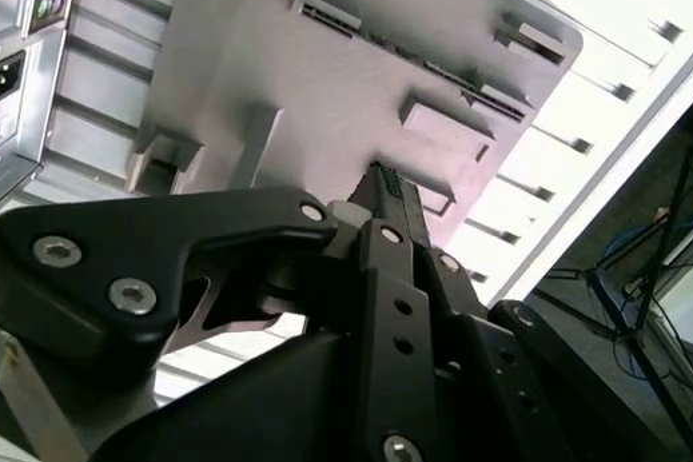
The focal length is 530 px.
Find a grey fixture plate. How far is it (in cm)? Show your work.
Location: (243, 52)
Edges: (168, 31), (541, 105)
Apparent size = √((541 - 168)² + (105 - 31)²) = 380 px
Actual size ≈ 22.2 cm
Depth = focal length · actual size / apparent size = 530 · 22.2 / 380 = 31.0 cm
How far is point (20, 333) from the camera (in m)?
0.075
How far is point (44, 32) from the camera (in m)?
0.268
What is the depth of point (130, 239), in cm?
8.6
